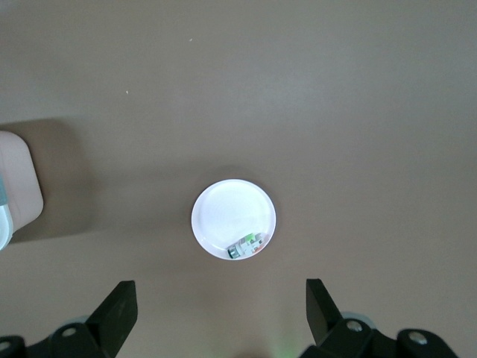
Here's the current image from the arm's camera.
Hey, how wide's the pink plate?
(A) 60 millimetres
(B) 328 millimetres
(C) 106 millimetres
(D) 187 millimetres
D
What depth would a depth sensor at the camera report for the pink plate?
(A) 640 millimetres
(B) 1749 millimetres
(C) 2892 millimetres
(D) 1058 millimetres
A
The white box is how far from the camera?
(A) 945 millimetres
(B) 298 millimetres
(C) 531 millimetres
C
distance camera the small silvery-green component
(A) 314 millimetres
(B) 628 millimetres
B
